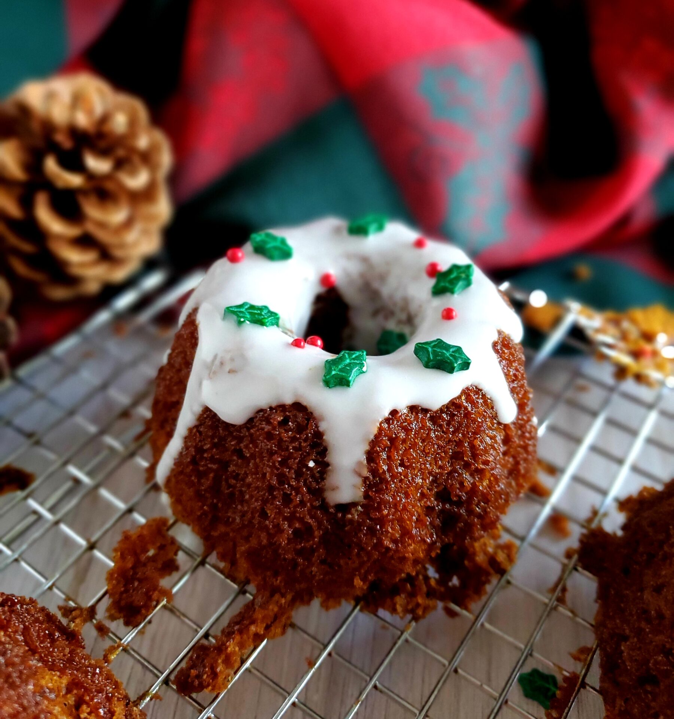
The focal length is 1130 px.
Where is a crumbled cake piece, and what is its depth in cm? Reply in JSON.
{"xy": [234, 644], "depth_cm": 25.6}
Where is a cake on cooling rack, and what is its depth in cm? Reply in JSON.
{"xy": [346, 421], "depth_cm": 25.3}
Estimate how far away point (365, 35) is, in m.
0.356
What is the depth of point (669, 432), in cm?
33.8
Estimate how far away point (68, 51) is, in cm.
36.4
